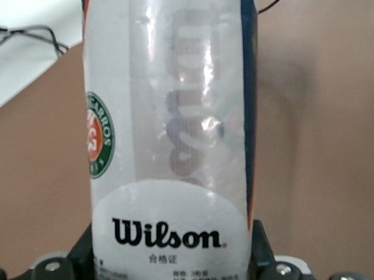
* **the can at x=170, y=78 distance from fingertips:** 97 mm.
